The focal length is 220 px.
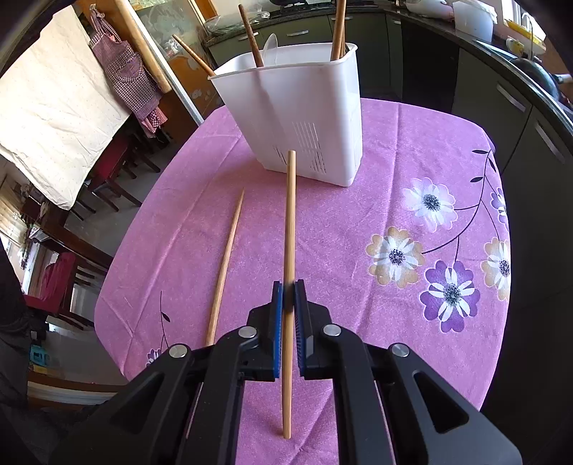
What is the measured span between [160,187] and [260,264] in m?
0.285

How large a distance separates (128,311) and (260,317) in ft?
1.001

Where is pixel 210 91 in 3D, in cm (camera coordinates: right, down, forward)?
(-51.9, -101.4, 124.3)

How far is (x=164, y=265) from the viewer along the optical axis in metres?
0.284

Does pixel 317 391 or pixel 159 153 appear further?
pixel 159 153

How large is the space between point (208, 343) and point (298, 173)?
23.4cm

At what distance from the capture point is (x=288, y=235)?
0.135m

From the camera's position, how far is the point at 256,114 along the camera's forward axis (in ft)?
0.668

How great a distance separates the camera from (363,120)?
0.997 feet

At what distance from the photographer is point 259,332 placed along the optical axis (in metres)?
0.082

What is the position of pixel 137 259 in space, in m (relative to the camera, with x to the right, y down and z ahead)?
(-0.247, 0.039, 0.310)

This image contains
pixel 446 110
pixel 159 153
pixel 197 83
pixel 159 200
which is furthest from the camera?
pixel 159 153

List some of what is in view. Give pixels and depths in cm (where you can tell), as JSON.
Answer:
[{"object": "pink flowered tablecloth", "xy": [412, 222], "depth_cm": 21.3}, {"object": "light wooden chopstick", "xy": [289, 222]}, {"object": "white holder", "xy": [304, 118], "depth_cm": 18.1}]

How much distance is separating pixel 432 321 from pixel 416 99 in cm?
137.1

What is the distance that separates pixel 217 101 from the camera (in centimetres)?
133.6

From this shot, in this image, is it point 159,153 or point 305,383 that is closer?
point 305,383

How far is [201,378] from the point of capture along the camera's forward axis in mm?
64

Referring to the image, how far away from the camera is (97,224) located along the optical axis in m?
1.843
